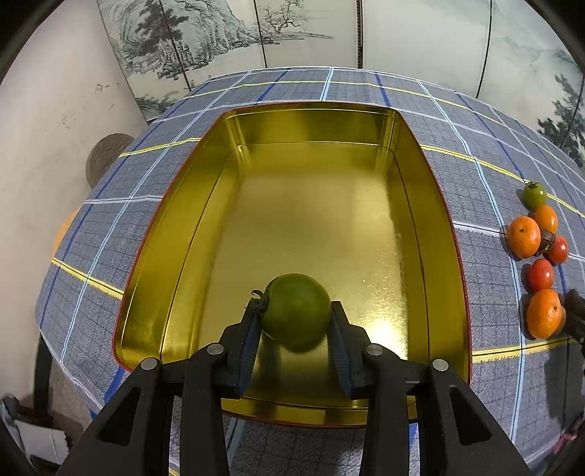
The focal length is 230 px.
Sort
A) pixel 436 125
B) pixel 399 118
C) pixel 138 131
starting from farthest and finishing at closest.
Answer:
pixel 138 131 → pixel 436 125 → pixel 399 118

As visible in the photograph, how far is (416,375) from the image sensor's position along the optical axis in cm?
6.3

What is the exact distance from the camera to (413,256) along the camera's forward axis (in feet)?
0.475

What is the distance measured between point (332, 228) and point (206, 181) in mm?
116

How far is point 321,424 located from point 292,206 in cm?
15.1

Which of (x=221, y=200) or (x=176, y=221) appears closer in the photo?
(x=176, y=221)

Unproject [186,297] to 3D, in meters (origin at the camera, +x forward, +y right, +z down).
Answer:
(0.145, -0.076, 0.035)

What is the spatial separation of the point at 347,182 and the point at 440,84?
2.774ft

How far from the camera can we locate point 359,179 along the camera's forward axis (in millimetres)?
188

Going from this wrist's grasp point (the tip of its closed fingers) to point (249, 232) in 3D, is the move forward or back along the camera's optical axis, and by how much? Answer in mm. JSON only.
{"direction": "forward", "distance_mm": 39}

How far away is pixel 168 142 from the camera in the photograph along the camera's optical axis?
278mm

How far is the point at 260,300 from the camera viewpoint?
10.8cm

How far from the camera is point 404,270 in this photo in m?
0.141

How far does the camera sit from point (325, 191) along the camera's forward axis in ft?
0.603

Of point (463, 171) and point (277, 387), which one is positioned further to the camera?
point (463, 171)

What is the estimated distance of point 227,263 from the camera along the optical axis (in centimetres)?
15.7

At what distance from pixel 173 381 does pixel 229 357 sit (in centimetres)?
2.4

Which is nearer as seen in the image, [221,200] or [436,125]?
[221,200]

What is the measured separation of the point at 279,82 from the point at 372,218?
14.52 inches

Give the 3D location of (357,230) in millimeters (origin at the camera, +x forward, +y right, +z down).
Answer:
(161, 48, -13)

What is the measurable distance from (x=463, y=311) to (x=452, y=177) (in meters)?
0.172

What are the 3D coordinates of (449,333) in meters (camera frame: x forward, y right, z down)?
(0.088, 0.080, 0.043)

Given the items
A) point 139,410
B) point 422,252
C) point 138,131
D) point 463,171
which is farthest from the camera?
point 138,131

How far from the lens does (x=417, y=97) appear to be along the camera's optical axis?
0.296 metres

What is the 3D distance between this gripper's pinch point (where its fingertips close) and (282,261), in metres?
0.035

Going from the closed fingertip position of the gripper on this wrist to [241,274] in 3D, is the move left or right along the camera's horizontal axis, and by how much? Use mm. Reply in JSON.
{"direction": "left", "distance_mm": 35}

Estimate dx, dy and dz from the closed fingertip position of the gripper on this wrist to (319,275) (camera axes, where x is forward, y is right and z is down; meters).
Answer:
(0.016, 0.018, -0.017)
